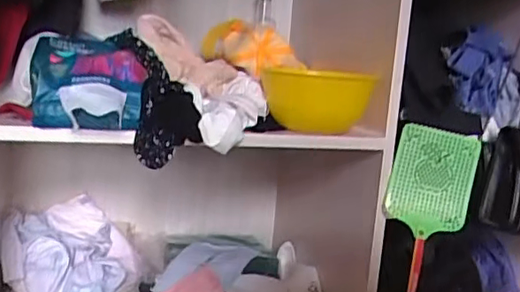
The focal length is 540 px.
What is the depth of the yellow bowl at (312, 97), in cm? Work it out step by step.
Edges: (260, 75), (376, 84)
True size ≈ 19.6 cm
Size in the image = √((376 − 260)² + (84 − 75)²) = 116 px
Depth = focal length × true size / size in the image = 540 × 19.6 / 116 = 91.2 cm
